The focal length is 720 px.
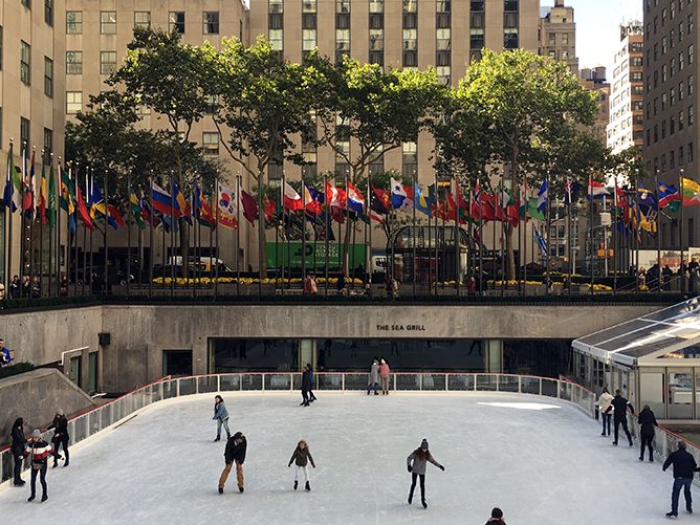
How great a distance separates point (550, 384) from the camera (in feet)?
91.9

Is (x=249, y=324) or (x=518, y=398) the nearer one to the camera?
(x=518, y=398)

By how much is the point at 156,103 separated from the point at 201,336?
54.2 ft

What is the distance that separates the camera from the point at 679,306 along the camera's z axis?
33.2 metres

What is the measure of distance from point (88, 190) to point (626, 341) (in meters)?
24.4

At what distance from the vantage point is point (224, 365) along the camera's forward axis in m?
35.5

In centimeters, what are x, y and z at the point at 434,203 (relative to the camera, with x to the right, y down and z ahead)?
(431, -299, 3644)

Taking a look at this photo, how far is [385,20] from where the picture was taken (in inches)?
2948

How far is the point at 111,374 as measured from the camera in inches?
1378

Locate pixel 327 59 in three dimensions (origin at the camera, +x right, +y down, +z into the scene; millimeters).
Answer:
(-1479, -13454, 47546)

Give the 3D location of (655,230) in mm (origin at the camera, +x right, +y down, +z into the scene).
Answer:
(16356, -1739, 37911)

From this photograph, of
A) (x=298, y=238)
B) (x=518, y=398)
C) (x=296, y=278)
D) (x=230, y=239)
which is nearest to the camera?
(x=518, y=398)

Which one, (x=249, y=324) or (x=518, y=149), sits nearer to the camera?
(x=249, y=324)

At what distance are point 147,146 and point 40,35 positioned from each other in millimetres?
9931

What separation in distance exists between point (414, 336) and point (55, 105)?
23844mm

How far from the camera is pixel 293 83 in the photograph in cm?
4242

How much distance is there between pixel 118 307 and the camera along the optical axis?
3513 cm

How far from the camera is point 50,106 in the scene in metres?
40.0

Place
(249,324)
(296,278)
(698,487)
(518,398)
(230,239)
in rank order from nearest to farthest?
(698,487) < (518,398) < (249,324) < (296,278) < (230,239)

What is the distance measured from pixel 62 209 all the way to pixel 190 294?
25.9ft

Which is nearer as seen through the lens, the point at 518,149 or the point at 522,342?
the point at 522,342

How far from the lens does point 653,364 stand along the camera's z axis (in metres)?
25.2

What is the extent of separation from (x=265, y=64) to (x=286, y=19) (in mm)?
35076
